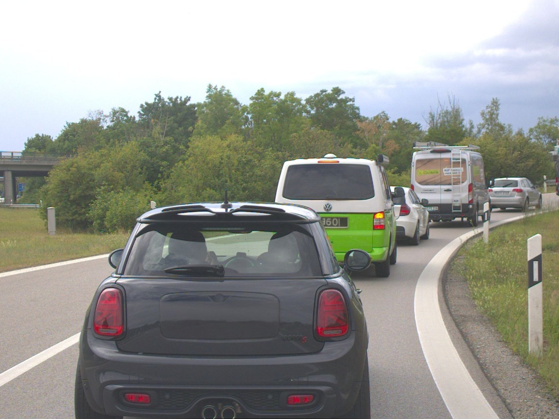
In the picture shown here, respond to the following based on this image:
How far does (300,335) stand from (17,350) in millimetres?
4981

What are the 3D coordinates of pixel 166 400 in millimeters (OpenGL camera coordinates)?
(-620, -1039, -6553)

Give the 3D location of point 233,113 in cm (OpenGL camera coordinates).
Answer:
(-274, 569, -7138)

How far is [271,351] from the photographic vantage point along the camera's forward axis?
6.56 m

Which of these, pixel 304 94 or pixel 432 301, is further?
pixel 304 94

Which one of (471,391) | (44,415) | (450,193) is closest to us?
(44,415)

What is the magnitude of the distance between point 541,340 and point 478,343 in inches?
48.9

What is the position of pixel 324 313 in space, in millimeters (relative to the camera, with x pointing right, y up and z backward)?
(247, -577, -6666)

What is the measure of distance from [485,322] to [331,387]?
767cm

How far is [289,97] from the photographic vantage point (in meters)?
72.2

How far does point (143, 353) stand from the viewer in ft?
22.2

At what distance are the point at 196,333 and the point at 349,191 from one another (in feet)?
40.0

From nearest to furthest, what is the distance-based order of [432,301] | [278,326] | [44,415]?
1. [278,326]
2. [44,415]
3. [432,301]

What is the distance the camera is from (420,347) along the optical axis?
36.9ft

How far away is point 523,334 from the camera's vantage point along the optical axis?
39.7 ft

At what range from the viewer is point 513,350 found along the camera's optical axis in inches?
455

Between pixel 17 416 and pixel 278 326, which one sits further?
pixel 17 416

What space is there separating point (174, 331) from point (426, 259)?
57.1ft

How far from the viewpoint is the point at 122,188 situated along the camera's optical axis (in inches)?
2356

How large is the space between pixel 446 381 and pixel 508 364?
1457 mm

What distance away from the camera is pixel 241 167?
57.1m

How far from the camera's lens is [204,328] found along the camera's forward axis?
672cm

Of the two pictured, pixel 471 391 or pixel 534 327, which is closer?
pixel 471 391
